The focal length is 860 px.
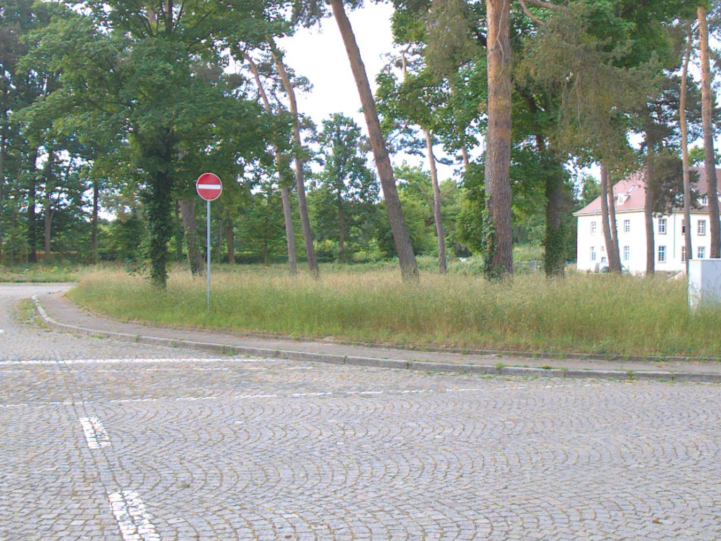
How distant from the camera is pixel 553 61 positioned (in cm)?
1587

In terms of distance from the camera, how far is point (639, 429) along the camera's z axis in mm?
8252

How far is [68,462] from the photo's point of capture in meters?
6.57

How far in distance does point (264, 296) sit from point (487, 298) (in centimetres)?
483

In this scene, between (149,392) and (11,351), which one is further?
(11,351)

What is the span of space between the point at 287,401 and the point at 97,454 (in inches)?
125

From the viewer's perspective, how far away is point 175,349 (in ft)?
53.5

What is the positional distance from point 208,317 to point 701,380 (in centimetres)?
1048

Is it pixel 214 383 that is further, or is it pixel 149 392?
pixel 214 383

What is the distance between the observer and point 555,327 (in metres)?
15.1

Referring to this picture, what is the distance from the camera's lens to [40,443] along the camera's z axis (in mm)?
7327

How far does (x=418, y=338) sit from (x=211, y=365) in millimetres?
4083

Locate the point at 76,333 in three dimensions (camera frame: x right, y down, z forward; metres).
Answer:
(-6.49, 1.36, 19.71)

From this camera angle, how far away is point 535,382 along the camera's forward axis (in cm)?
1224

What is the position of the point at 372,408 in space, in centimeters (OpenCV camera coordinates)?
(13, 142, 940)

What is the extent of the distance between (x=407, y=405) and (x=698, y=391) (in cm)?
395

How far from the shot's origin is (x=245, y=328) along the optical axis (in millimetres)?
17849

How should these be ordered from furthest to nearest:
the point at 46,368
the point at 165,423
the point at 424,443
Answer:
1. the point at 46,368
2. the point at 165,423
3. the point at 424,443

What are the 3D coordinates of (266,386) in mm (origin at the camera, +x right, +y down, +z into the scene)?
(-1219, 1429, 11219)

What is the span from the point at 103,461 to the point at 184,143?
2064 centimetres

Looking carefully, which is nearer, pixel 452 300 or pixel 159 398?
pixel 159 398

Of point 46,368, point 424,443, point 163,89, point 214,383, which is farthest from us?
point 163,89

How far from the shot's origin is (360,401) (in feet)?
32.5
